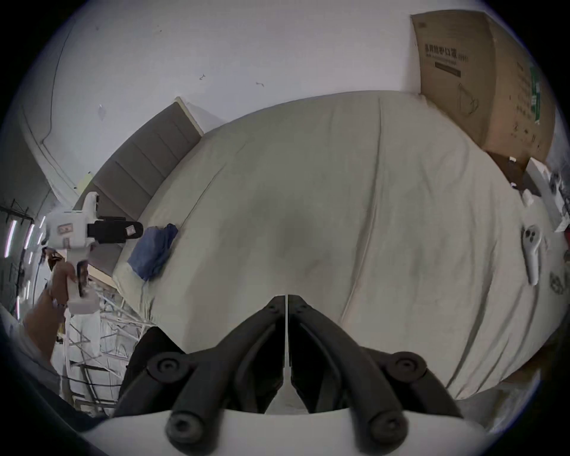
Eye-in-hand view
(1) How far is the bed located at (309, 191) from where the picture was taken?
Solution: It's about 34.9 centimeters away.
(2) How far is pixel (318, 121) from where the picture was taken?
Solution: It's about 53.2 centimeters away.
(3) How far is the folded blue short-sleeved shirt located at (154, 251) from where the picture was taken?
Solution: It's about 37.0 centimeters away.
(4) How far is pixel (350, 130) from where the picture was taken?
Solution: It's about 43.8 centimeters away.
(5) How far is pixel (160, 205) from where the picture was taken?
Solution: It's about 62.3 centimeters away.
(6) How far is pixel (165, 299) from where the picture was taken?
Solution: It's about 32.0 centimeters away.
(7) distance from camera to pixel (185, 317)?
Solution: Somewhere near 27.9 centimeters.
